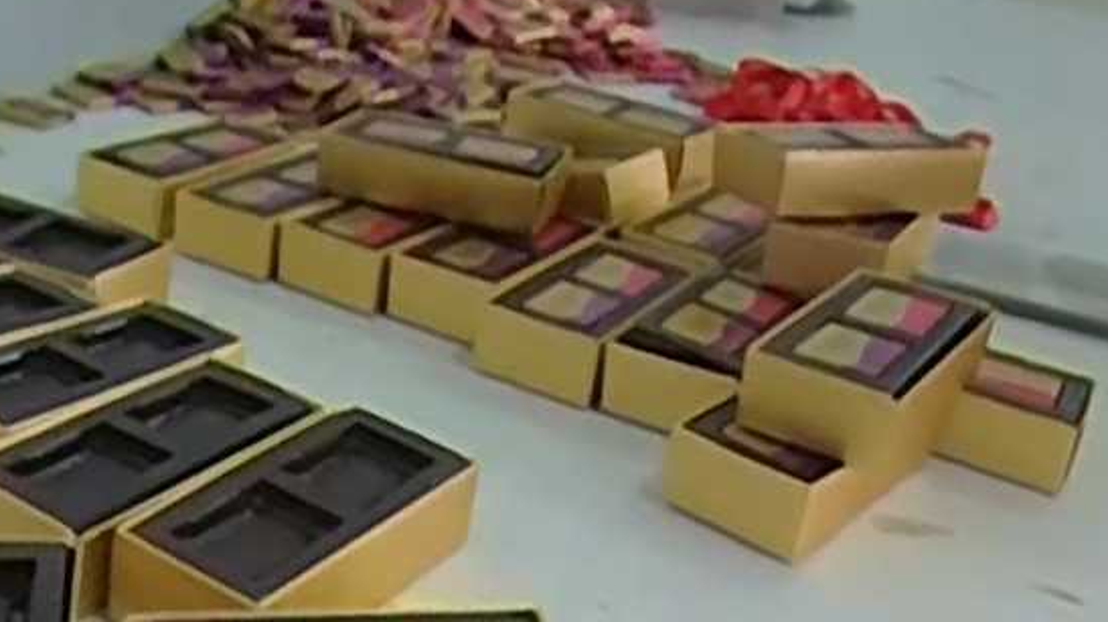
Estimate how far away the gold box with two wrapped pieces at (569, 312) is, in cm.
65.9
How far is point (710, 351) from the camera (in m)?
0.616
